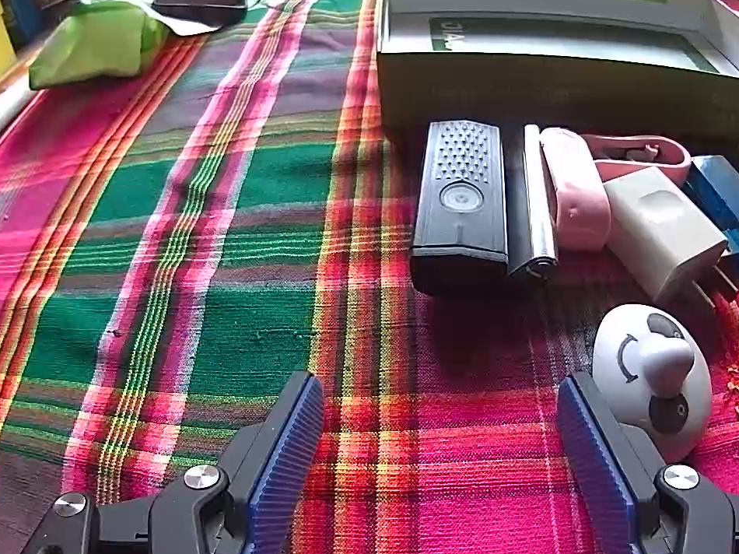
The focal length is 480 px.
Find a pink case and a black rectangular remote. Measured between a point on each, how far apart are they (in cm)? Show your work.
Pink case: pixel (580, 203), depth ~ 14.4 cm
Black rectangular remote: pixel (460, 224), depth ~ 13.6 cm
Gap in the image plane ~ 3.9 cm
Depth gap = 14.4 - 13.6 = 0.8 cm
Total distance = sqrt(gap in the image plane**2 + depth gap**2) = sqrt(3.9**2 + 0.8**2) = 4.0 cm
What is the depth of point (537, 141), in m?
0.167
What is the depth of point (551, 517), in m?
0.103
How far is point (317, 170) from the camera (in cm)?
18.6
